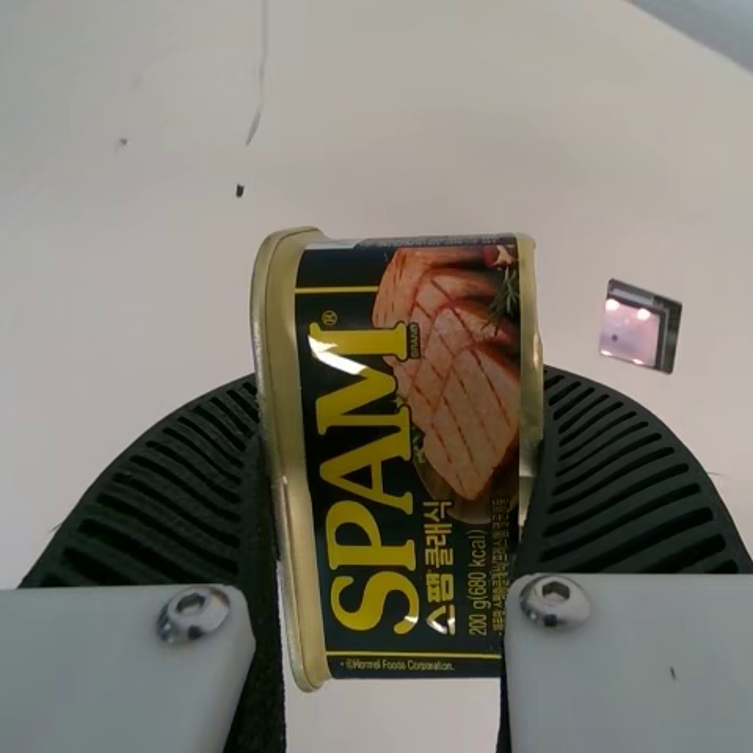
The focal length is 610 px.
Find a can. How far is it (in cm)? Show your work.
Position in the image: (399, 367)
Opposite edges: (390, 238), (417, 675)
Size in pixels = sqrt((417 - 390)^2 + (675 - 238)^2) = 438 px
Physical size: about 8.0 cm
Distance from the camera = focal length * physical size / size in pixels = 610 * 8.0 / 438 = 11.1 cm
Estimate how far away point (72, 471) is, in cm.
28.5
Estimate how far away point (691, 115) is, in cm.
45.0
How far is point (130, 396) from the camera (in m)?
0.297
